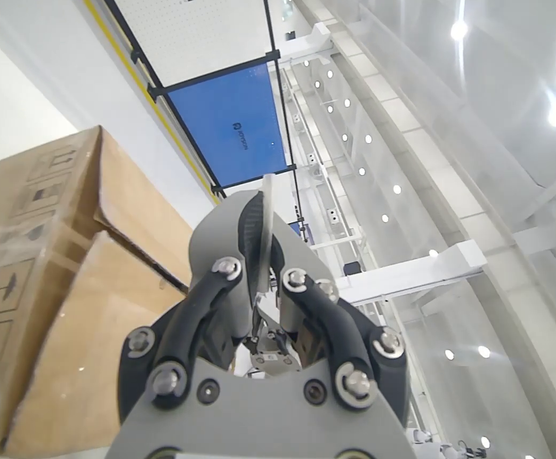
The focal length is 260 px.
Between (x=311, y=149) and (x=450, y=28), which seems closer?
(x=450, y=28)

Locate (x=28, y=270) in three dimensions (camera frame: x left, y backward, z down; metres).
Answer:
(0.152, -0.141, 0.026)

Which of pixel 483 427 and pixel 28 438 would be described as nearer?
pixel 28 438

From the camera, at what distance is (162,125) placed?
7.036 feet

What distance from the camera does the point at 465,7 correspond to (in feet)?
13.932

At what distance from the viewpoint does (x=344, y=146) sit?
8.096 metres

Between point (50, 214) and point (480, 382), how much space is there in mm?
7761

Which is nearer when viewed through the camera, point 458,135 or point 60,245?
point 60,245

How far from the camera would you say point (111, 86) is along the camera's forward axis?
1507 mm

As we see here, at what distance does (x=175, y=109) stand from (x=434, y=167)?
5705 millimetres

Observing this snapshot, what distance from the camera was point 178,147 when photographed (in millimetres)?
2412

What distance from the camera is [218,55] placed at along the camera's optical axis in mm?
1932

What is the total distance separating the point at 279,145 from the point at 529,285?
17.828 ft

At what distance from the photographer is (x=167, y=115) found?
2279 millimetres

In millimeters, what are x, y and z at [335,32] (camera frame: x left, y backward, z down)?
(-1691, -7025, -5744)

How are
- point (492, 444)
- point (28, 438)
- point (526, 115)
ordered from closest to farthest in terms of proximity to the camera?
1. point (28, 438)
2. point (526, 115)
3. point (492, 444)

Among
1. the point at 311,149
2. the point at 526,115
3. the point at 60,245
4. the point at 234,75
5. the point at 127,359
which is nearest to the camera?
the point at 127,359

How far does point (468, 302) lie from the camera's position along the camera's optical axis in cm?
568.6

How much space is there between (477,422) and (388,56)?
347.04 inches

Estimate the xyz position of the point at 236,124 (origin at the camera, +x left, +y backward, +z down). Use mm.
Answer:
(420, -2509, -1069)

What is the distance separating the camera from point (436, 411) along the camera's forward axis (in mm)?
6055

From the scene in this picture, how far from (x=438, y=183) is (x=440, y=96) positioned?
191.9 centimetres

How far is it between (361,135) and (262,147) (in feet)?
18.244
